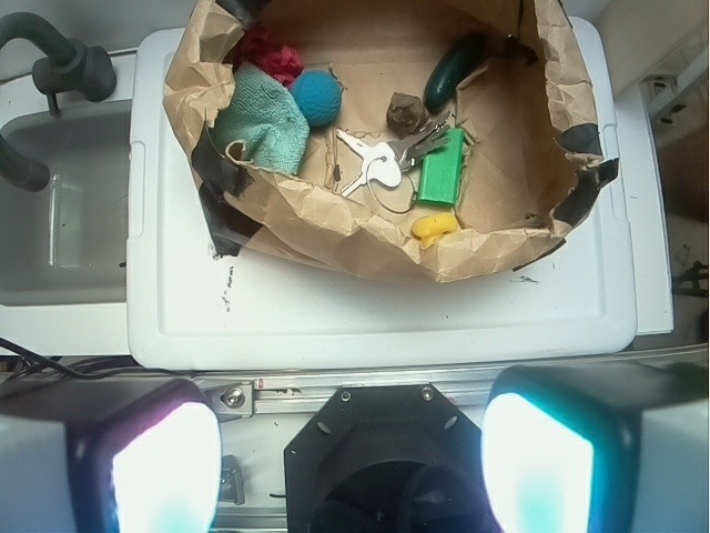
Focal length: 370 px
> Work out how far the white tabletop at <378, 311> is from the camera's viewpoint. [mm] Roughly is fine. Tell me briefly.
About 288mm.
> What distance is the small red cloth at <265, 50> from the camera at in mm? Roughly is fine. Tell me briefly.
271mm or so.
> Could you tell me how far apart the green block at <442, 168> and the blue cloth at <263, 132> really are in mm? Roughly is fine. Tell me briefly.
Estimated: 140mm.
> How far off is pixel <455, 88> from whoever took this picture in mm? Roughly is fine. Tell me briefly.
That's 287mm.
